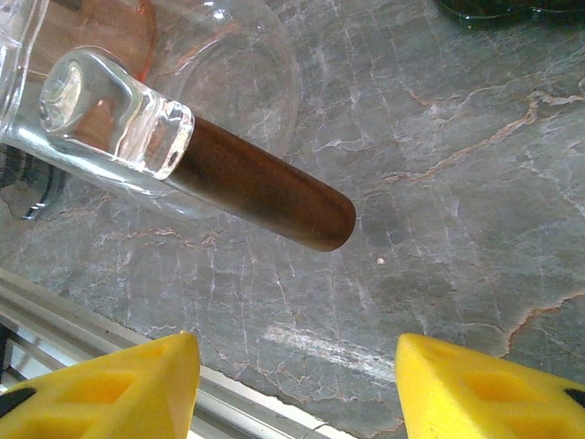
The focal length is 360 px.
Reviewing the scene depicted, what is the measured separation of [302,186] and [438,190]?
6.2 cm

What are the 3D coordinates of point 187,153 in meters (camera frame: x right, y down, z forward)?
(-0.026, -0.015, 0.086)

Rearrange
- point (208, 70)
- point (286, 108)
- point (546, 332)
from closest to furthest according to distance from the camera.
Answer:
point (546, 332)
point (286, 108)
point (208, 70)

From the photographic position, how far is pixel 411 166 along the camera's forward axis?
144 mm

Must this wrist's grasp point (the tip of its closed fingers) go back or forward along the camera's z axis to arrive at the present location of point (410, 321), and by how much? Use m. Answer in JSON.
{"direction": "forward", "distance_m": 0.047}

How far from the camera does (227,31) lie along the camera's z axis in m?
0.20

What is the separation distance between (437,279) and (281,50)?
13.3 cm

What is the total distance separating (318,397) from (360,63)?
150 mm

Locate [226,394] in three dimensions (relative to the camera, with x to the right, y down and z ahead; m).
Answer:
(-0.036, 0.092, 0.184)

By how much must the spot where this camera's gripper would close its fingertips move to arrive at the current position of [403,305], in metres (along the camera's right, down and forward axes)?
(0.043, 0.000, 0.049)

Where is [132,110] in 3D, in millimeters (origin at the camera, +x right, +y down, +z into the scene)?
(-37, -24, 80)

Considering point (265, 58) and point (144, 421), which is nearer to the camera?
point (144, 421)

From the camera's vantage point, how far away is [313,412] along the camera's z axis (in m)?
0.16

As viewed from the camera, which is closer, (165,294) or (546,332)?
(546,332)

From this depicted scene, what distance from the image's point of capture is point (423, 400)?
0.07 metres

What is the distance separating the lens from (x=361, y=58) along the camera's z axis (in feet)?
0.52

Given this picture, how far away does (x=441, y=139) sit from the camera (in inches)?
5.48

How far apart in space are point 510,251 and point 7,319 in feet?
1.31

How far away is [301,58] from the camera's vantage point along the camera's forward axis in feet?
0.57

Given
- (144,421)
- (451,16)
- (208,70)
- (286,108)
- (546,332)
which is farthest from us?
(208,70)

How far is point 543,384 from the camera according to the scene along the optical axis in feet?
0.21

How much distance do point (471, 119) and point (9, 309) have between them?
1.301ft

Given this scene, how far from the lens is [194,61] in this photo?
0.707ft

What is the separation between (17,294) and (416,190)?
1.160 feet

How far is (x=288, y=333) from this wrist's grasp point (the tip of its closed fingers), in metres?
0.08

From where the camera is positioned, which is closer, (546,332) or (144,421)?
(144,421)

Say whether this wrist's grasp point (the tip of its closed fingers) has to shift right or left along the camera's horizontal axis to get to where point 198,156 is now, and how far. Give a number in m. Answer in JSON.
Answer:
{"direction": "left", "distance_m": 0.024}
